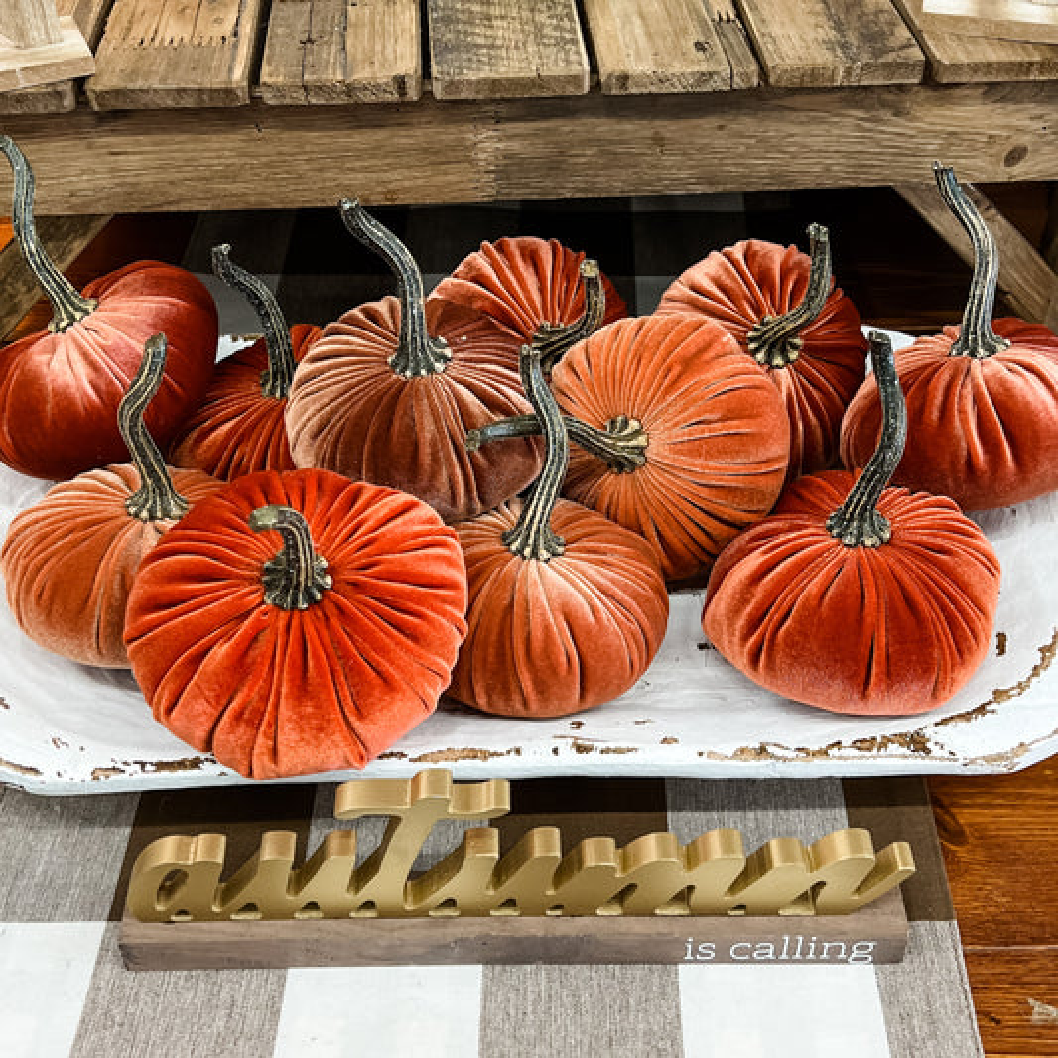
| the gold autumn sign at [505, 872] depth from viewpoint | 0.740 m |
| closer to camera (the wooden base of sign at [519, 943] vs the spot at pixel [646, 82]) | the wooden base of sign at [519, 943] |
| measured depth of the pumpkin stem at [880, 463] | 0.750 m |
